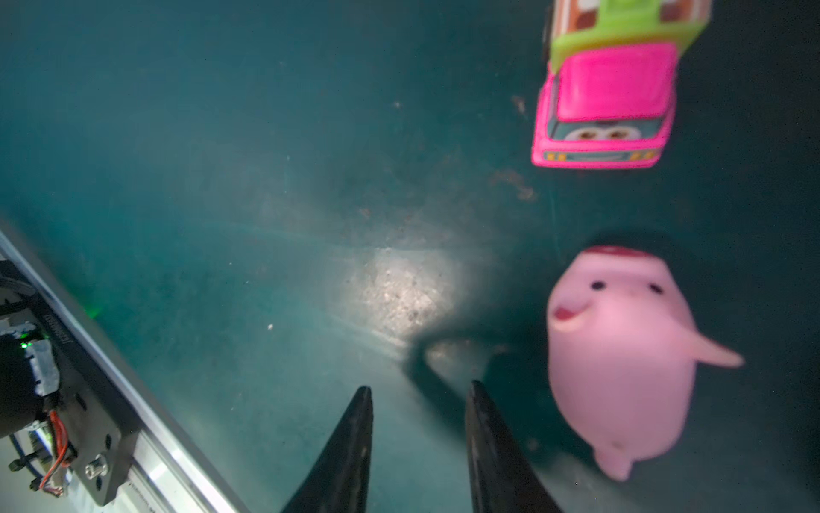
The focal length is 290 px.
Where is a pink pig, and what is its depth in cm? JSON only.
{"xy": [628, 344], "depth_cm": 6.3}
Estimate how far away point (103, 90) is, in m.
0.17
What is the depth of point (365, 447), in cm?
8.3
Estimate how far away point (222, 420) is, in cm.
15.5
